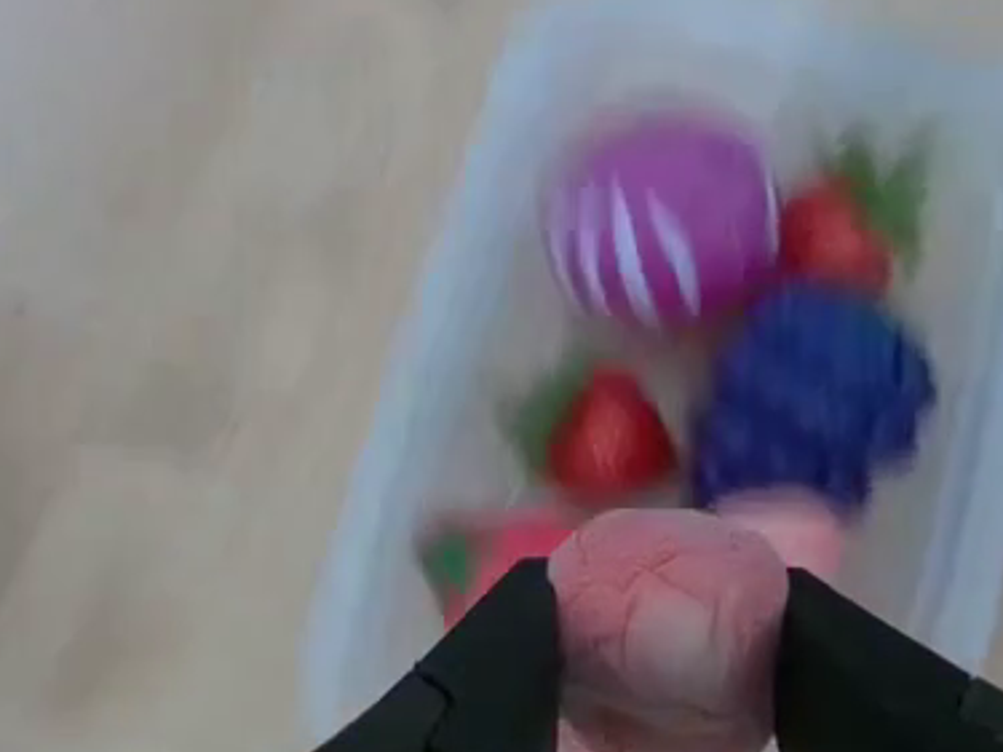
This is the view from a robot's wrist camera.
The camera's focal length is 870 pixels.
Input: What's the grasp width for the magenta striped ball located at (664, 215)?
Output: approx. 5.0 cm
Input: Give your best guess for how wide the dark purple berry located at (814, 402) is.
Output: approx. 4.8 cm
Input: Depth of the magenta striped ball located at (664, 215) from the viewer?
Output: approx. 18.1 cm
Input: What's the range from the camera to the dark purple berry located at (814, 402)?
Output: approx. 17.6 cm
